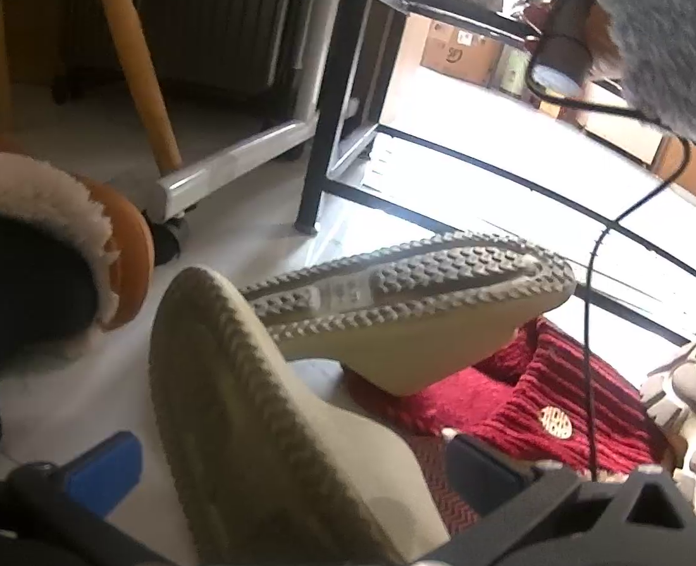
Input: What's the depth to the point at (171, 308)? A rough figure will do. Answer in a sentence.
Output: Along the camera's viewing axis, the point at (171, 308) is 9 inches out.
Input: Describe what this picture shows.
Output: A gripper's jaws are near a pile of footwear on a pale floor, including light-coloured shoes with textured soles, a fluffy-lined item and a red ribbed fabric item, with metal furniture frames and a dark cable around them.
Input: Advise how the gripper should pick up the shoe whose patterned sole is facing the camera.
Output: Grip it gently across its sides.
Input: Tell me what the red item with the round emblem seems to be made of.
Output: It seems to be made of a soft, ribbed knit or corduroy-like fabric.
